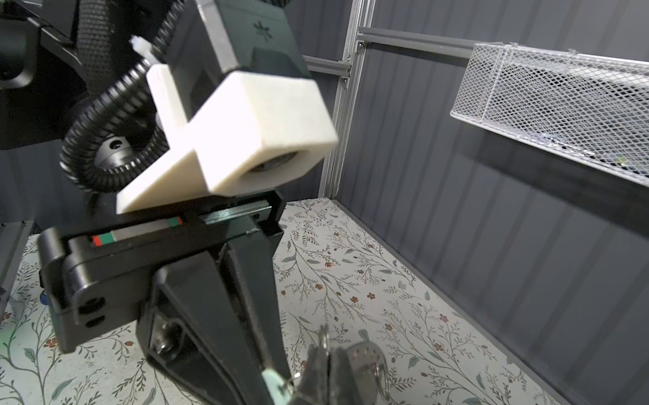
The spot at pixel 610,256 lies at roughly 43 cm from the camera.
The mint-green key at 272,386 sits 12 cm from the camera.
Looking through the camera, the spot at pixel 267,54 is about 8 cm away.
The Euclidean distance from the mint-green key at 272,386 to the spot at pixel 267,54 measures 11 cm.
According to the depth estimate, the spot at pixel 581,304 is 47 cm from the camera.
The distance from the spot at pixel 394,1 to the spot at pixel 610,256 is 65 cm.
